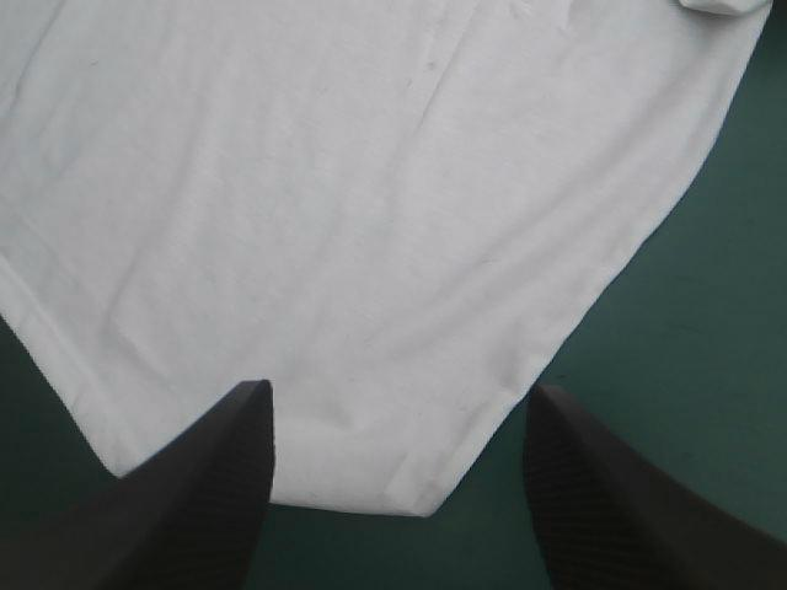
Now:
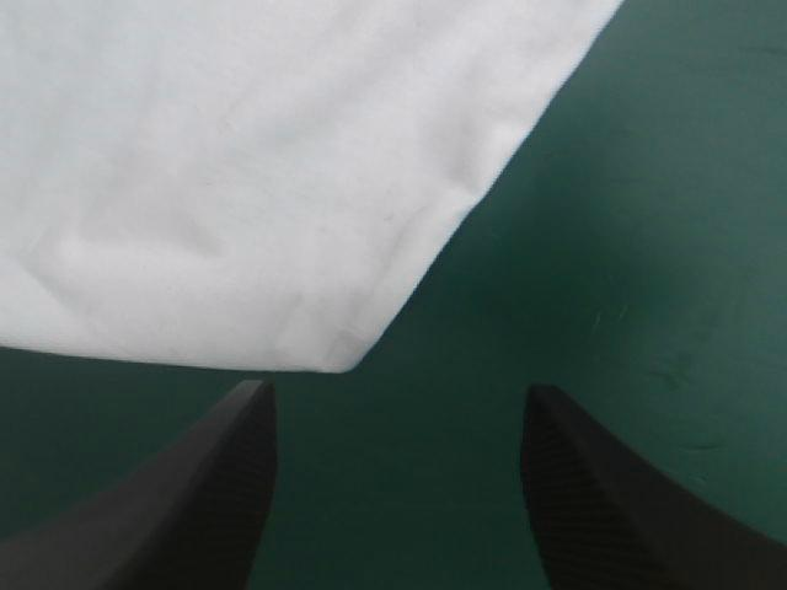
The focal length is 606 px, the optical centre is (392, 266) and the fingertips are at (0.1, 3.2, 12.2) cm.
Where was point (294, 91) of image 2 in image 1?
[410, 329]
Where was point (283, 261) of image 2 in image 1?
[394, 432]
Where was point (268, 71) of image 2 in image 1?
[396, 316]
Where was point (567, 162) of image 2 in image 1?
[571, 380]
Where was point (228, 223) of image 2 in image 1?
[361, 406]
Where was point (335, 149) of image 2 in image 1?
[432, 364]
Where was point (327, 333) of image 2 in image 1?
[420, 483]
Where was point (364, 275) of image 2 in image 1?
[446, 443]
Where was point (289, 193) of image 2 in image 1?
[402, 390]
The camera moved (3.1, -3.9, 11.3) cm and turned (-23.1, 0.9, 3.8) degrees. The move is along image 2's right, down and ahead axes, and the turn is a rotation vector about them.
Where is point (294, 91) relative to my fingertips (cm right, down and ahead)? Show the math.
Same point in image 1: (410, 329)
Lens distortion: small
Corrected for the turn = (410, 329) rotated by (23.1, -0.9, -3.8) degrees = (397, 78)
Disparity in x = 397 − 294 = 103 px
Pixels from centre = 397 − 392 = 5 px
Depth = (focal length × move right − pixels from centre × move ahead) / disparity = (606 × 3.1 − 5 × 11.3) / 103 = (1878.6 − 56.5) / 103 = 1822.1 / 103 = 17.7 cm
Right of the camera = (x − centre x) × depth / focal length = (294 − 392) × 17.7 / 606 = -2.9 cm
Down from the camera = (y − centre y) × depth / focal length = (91 − 266) × 17.7 / 606 = -5.1 cm
From the fingertips = (right, down, depth) − fingertips = (-2.9, -5.1, 17.7) − (0.1, 3.2, 12.2) = (-3.0, -8.3, 5.5) cm
Would the fingertips close on that exact spot? no
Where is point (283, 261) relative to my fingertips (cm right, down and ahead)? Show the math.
Same point in image 1: (394, 432)
Lens distortion: small
Corrected for the turn = (394, 432) rotated by (23.1, -0.9, -3.8) degrees = (387, 183)
Disparity in x = 387 − 283 = 104 px
Pixels from centre = 387 − 392 = -5 px
Depth = (focal length × move right − pixels from centre × move ahead) / disparity = (606 × 3.1 − (-5) × 11.3) / 104 = (1878.6 − (-56.5)) / 104 = 1935.1 / 104 = 18.6 cm
Right of the camera = (x − centre x) × depth / focal length = (283 − 392) × 18.6 / 606 = -3.3 cm
Down from the camera = (y − centre y) × depth / focal length = (261 − 266) × 18.6 / 606 = -0.2 cm
From the fingertips = (right, down, depth) − fingertips = (-3.3, -0.2, 18.6) − (0.1, 3.2, 12.2) = (-3.4, -3.4, 6.4) cm
Would the fingertips close on that exact spot? no
